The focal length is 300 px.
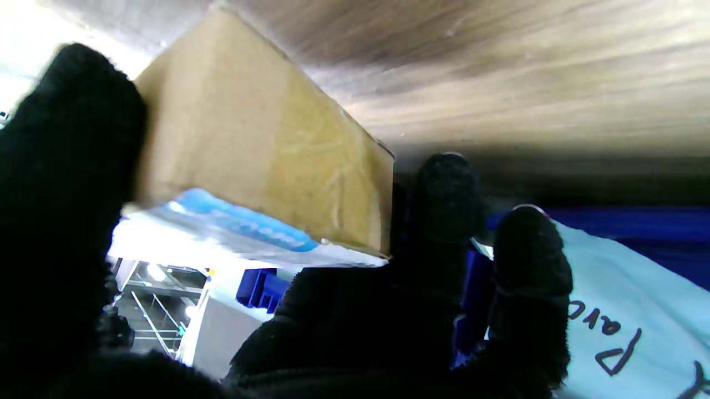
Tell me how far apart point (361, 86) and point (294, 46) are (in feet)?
0.104

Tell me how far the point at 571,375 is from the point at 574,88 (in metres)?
0.149

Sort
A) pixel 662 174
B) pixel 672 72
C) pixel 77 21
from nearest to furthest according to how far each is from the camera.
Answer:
1. pixel 672 72
2. pixel 662 174
3. pixel 77 21

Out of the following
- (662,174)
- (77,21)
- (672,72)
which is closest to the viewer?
(672,72)

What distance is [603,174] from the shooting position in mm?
139

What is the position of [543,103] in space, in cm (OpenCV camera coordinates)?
(7.0, -3.5, 10.4)

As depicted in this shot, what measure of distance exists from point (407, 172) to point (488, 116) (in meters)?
0.093

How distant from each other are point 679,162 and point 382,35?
0.401ft

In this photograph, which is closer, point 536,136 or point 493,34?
point 493,34

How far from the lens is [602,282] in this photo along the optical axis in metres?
0.154

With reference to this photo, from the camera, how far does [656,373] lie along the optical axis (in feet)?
0.432

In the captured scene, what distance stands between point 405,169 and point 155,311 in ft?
15.121

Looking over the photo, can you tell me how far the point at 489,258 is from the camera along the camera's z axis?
21.6 centimetres

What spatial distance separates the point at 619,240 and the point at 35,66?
41.1 centimetres

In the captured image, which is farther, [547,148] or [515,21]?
[547,148]

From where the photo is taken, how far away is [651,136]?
103 millimetres

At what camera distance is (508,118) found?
120 millimetres

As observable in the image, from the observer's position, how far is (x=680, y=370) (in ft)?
0.414

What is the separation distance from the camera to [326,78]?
131 mm

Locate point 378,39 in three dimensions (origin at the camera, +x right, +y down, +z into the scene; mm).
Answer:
(12, -54, 98)

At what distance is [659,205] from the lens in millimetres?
149

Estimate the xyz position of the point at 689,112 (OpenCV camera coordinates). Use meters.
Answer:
(0.104, -0.027, 0.088)

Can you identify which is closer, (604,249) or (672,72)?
(672,72)
